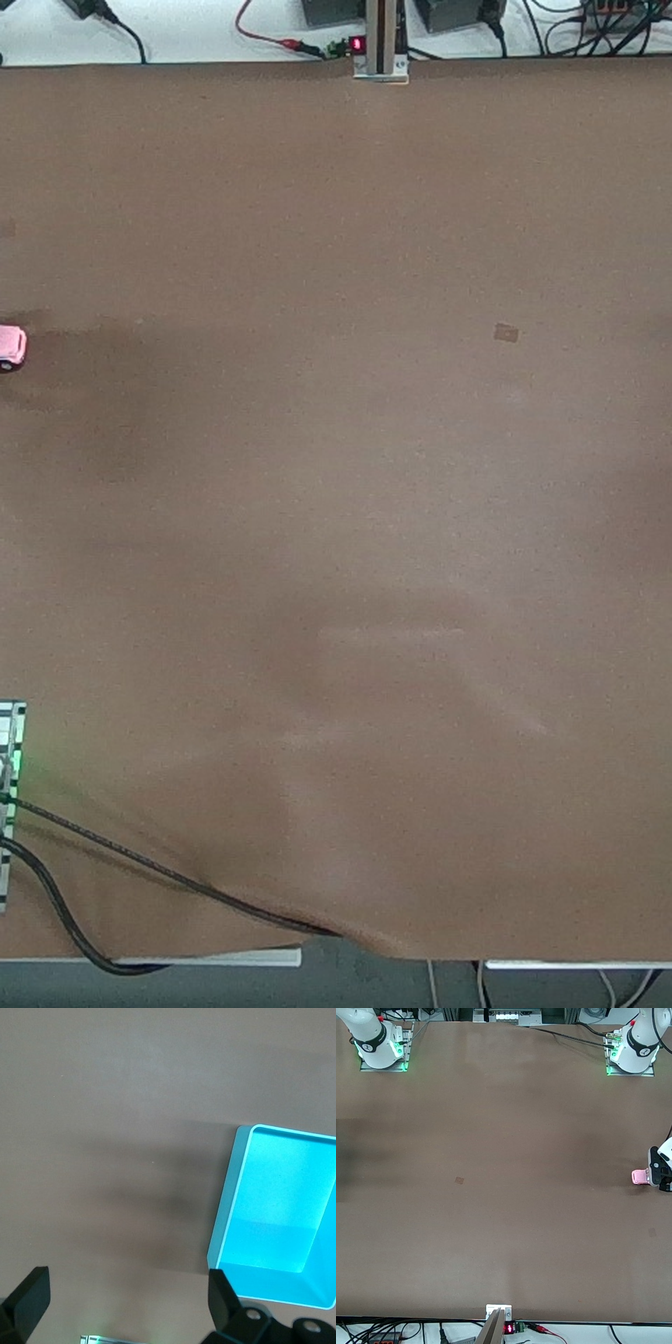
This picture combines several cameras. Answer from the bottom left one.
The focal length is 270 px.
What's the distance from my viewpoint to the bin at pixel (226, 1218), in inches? 19.7 in
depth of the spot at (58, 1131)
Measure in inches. 20.4 in
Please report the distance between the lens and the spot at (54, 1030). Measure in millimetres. 472 mm
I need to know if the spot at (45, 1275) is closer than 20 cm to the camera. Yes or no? yes
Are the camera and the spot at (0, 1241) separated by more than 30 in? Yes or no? no
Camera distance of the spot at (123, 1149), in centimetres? 53.5 cm
